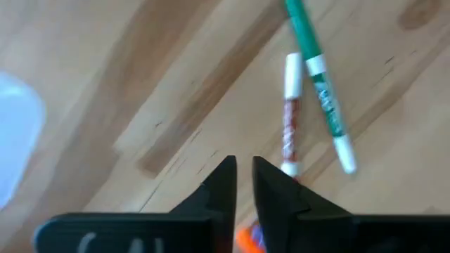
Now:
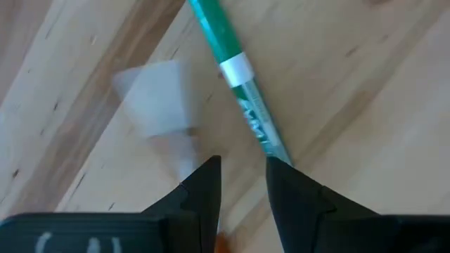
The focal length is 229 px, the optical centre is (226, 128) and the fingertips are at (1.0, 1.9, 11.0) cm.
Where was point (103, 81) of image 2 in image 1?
[223, 70]
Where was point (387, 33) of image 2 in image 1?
[416, 49]
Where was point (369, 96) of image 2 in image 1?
[400, 93]
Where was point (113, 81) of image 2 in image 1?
[230, 70]
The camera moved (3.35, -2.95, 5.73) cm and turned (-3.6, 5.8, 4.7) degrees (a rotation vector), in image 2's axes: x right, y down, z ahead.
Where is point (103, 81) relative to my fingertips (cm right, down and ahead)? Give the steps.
Same point in image 1: (223, 70)
Lens distortion: small
Without the rotation = (223, 70) rotated by (3.6, -5.8, -4.7) degrees = (194, 55)
Shift in x = 194 - 103 = 91 px
Pixels from centre = 194 - 226 = -32 px
Depth = (focal length * move right - pixels from centre * move ahead) / shift = (229 * 3.35 - (-32) * 5.73) / 91 = (767.15 - (-183.36)) / 91 = 950.51 / 91 = 10.4 cm
Right of the camera = (x - centre x) * depth / focal length = (103 - 226) * 10.4 / 229 = -5.6 cm
Down from the camera = (y - centre y) * depth / focal length = (81 - 128) * 10.4 / 229 = -2.1 cm
Offset = (right, down, depth) - fingertips = (-5.6, -2.1, 10.4) - (1.0, 1.9, 11.0) = (-6.6, -4.0, -0.6) cm
Between the fingers? no
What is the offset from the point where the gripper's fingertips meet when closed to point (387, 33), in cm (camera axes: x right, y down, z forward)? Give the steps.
Same point in image 1: (416, 49)
Lens distortion: small, but the shift is too small to rely on once the turn is undone
Estimated depth ≈ 10.0 cm
Right of the camera = (x - centre x) * depth / focal length = (387 - 226) * 10.0 / 229 = 7.0 cm
Down from the camera = (y - centre y) * depth / focal length = (33 - 128) * 10.0 / 229 = -4.1 cm
Offset = (right, down, depth) - fingertips = (7.0, -4.1, 10.0) - (1.0, 1.9, 11.0) = (6.0, -6.0, -1.0) cm
Between the fingers? no
